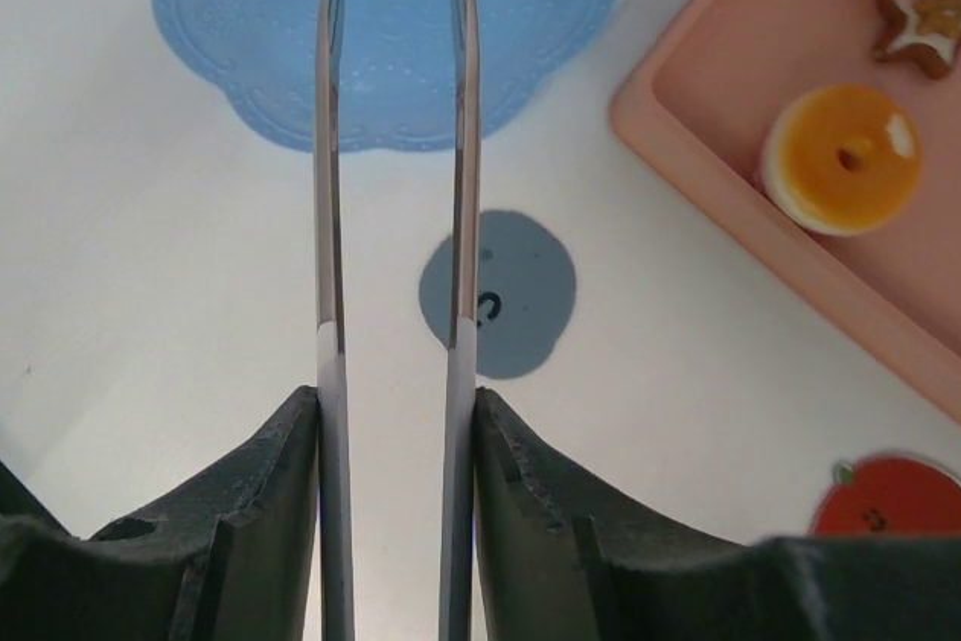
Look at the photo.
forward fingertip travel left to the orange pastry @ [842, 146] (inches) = 7
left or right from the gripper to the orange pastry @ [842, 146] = right
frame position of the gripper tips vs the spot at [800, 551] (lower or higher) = higher
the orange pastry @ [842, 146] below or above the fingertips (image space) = above
